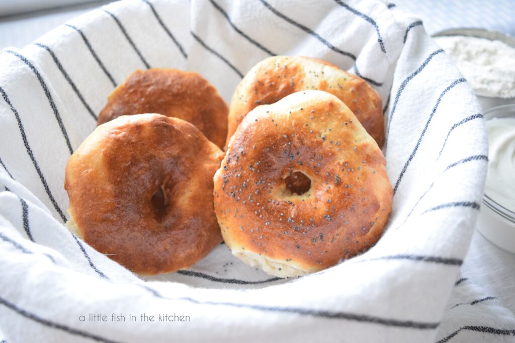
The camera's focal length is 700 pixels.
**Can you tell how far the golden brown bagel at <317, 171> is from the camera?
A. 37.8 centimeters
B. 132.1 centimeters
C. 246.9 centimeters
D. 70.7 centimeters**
A

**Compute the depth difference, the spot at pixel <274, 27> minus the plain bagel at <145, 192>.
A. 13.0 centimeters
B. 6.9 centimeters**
B

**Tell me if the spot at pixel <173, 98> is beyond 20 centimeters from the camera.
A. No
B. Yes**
B

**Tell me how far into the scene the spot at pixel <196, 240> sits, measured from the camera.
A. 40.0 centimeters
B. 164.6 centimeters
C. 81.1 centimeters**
A

